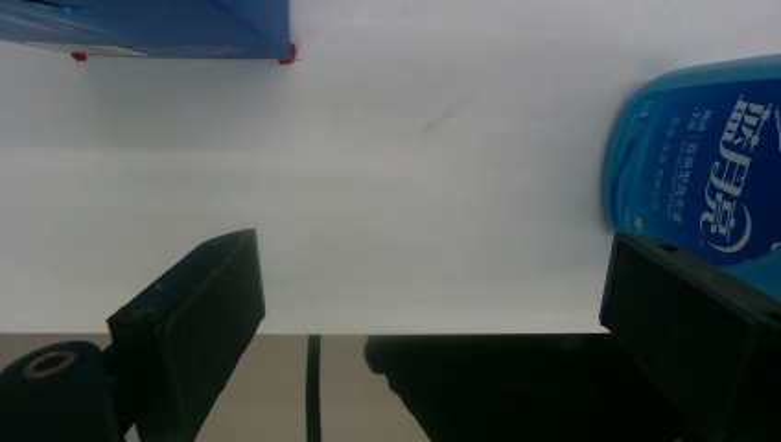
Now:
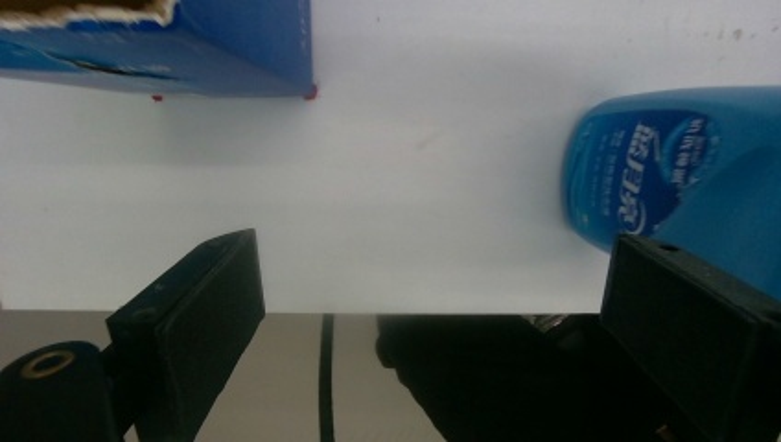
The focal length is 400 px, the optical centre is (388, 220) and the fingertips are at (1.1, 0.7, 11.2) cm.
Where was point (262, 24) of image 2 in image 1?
out of view
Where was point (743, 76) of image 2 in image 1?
out of view
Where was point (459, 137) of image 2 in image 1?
[480, 116]
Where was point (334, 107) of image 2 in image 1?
[318, 75]
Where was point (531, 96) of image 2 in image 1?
[572, 65]
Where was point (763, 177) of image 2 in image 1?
out of view
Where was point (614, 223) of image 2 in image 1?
[691, 233]
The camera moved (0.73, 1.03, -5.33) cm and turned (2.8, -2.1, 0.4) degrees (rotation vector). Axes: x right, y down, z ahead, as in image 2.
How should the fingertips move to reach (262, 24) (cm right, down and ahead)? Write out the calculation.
Same point in image 1: out of view, so can't triangulate
Depth ≈ 13.6 cm
Right of the camera = (x - centre x) · depth / focal length = (262 - 388) · 13.6 / 400 = -4.3 cm
Down from the camera = (y - centre y) · depth / focal length = (24 - 220) · 13.6 / 400 = -6.7 cm
From the fingertips = (right, down, depth) - fingertips = (-4.3, -6.7, 13.6) - (1.1, 0.7, 11.2) = (-5.4, -7.4, 2.4) cm
Between the fingers? no
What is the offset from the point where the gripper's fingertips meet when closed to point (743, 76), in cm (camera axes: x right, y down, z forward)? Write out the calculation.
Same point in image 1: out of view, so can't triangulate
Depth ≈ 24.0 cm
Right of the camera ≈ 21.5 cm
Down from the camera ≈ -8.7 cm
From the fingertips = (right, down, depth) - fingertips = (21.5, -8.7, 24.0) - (1.1, 0.7, 11.2) = (20.4, -9.4, 12.8) cm
Between the fingers? no
